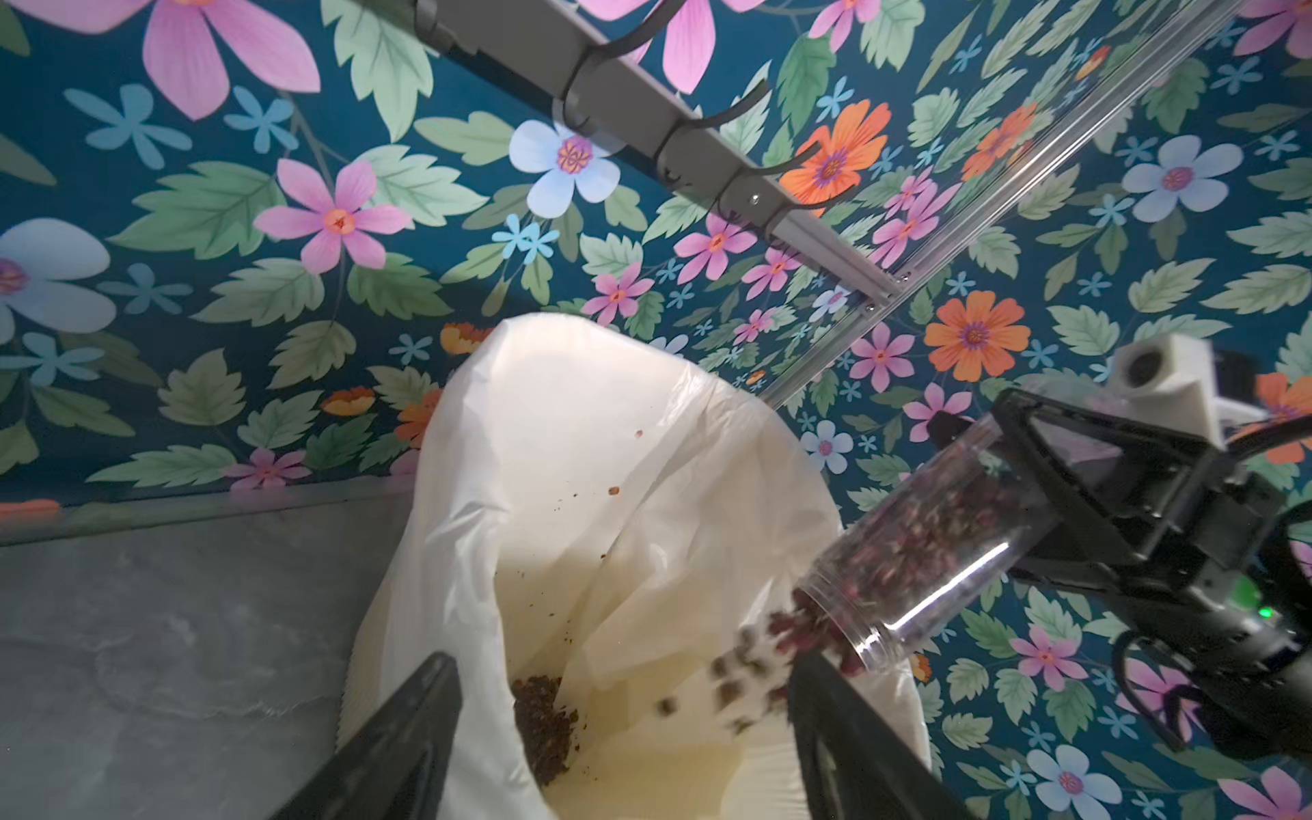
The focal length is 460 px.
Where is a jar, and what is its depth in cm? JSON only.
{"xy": [929, 546], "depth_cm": 21.0}
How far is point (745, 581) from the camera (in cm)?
31.7
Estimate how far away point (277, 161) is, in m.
0.236
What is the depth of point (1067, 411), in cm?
21.0
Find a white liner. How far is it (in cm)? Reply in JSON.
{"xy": [568, 440], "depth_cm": 29.7}
